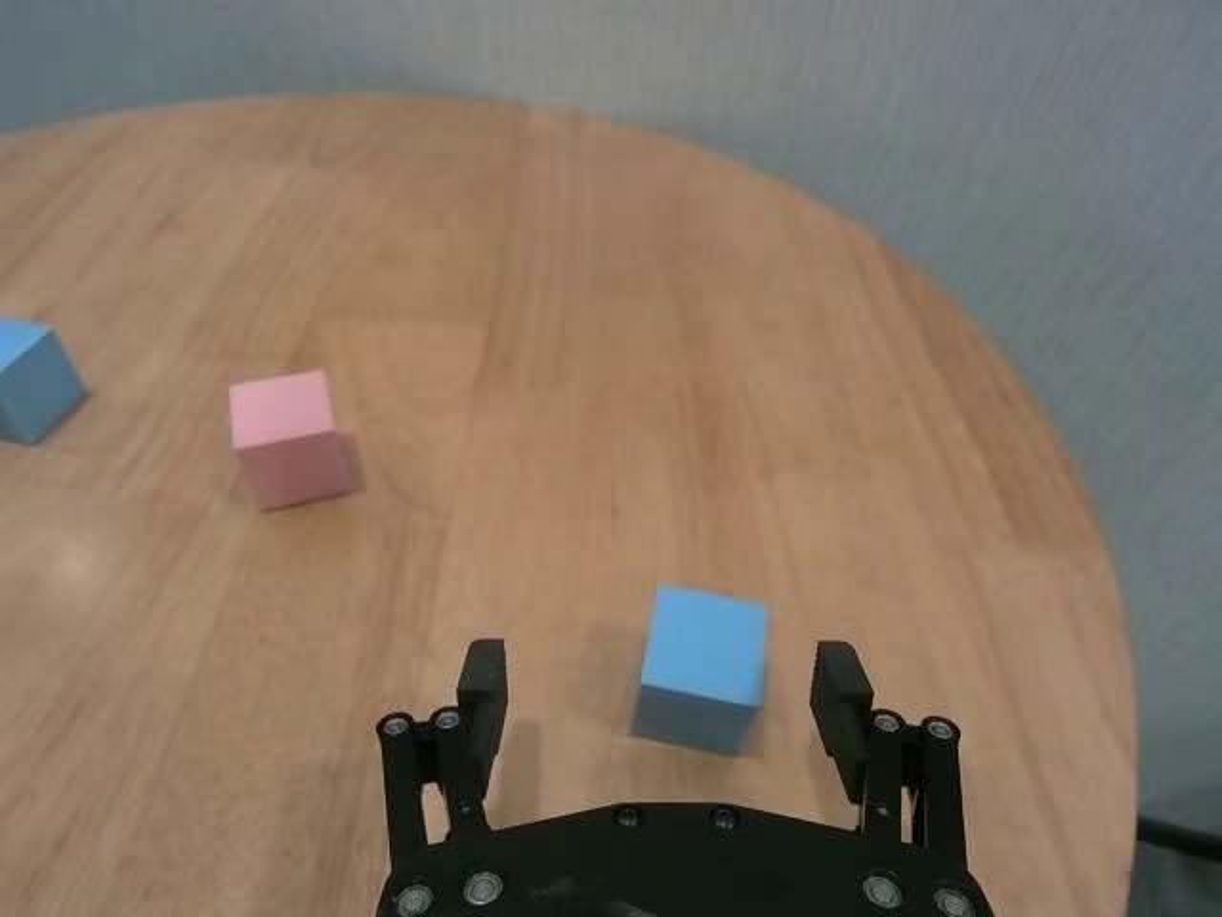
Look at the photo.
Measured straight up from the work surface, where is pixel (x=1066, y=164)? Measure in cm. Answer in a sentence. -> Measured up from the work surface, pixel (x=1066, y=164) is at 2.0 cm.
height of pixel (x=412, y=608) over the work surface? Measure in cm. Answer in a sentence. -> Pixel (x=412, y=608) is 0.0 cm above the work surface.
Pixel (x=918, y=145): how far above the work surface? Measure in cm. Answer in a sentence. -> Relative to the work surface, the height of pixel (x=918, y=145) is 1.6 cm.
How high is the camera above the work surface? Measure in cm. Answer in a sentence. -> The lens's height over the work surface is 19.9 cm.
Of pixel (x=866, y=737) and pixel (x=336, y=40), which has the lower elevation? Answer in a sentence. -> Of pixel (x=866, y=737) and pixel (x=336, y=40), pixel (x=336, y=40) is lower.
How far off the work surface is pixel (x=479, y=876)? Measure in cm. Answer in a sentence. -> Pixel (x=479, y=876) is 8.3 cm above the work surface.
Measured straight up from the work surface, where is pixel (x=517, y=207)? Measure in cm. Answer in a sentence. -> Relative to the work surface, the height of pixel (x=517, y=207) is 0.0 cm.
